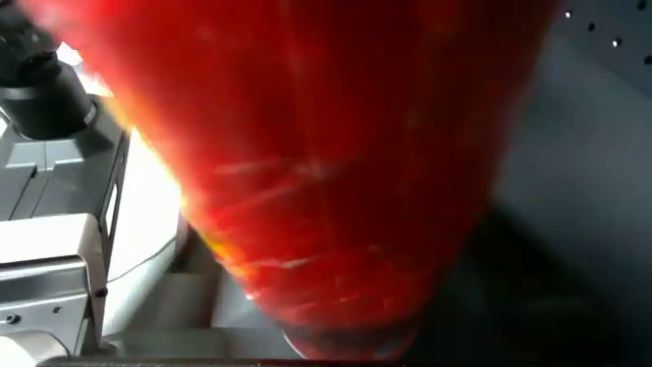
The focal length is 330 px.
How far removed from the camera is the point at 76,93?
40.1 centimetres

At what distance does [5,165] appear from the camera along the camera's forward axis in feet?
1.23

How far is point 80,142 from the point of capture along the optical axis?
1.331 feet

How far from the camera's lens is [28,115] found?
1.224 ft

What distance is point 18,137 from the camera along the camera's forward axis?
391 millimetres

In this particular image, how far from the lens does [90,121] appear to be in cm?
42.2

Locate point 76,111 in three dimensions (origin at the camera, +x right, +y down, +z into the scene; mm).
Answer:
(-305, -88, 404)

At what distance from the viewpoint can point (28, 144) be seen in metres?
0.39

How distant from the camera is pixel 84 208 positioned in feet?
1.17

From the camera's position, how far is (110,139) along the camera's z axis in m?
0.42

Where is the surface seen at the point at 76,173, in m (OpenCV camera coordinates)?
(-0.292, -0.011, 0.386)

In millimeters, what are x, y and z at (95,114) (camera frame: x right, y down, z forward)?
(-300, -89, 428)
